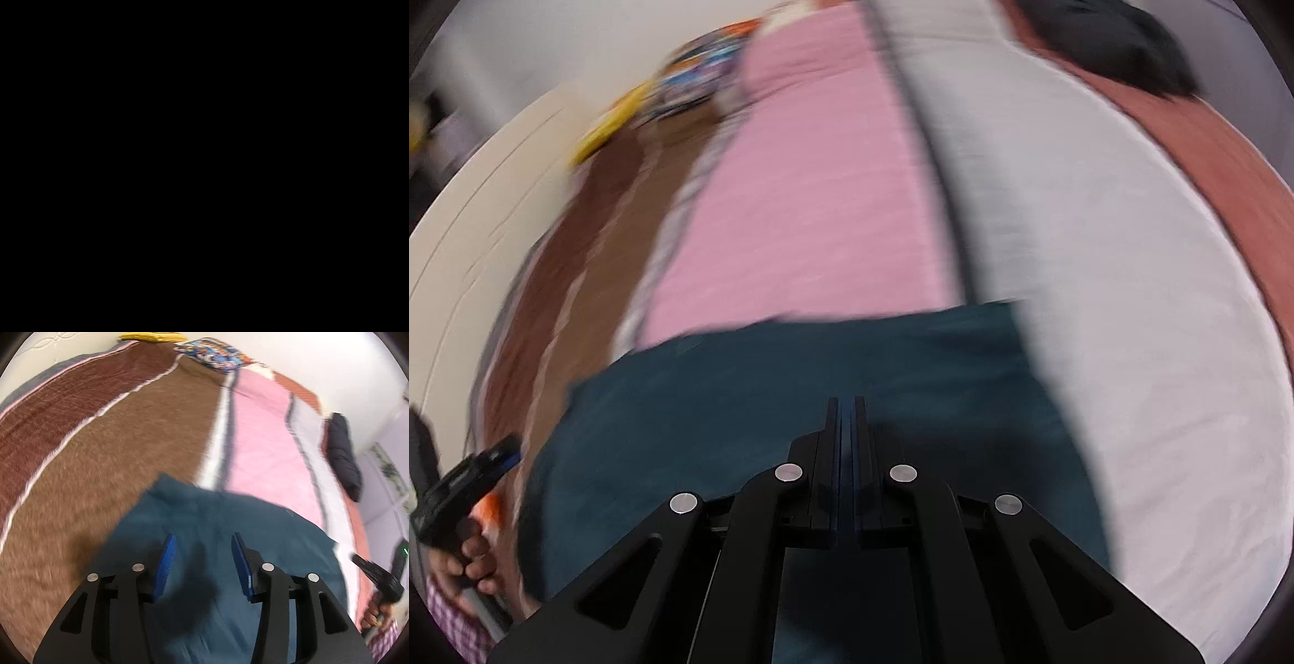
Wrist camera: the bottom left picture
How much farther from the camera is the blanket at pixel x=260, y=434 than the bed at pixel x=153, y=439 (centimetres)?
18.4 cm

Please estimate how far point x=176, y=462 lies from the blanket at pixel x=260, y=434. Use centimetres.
33.9 cm

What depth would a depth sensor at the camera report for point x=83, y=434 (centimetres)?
22.6 cm

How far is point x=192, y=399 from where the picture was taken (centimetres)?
43.4 cm

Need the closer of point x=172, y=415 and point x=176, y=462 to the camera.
point x=176, y=462

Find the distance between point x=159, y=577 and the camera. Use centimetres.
7.5 cm

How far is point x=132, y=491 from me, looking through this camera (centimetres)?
21.7 cm

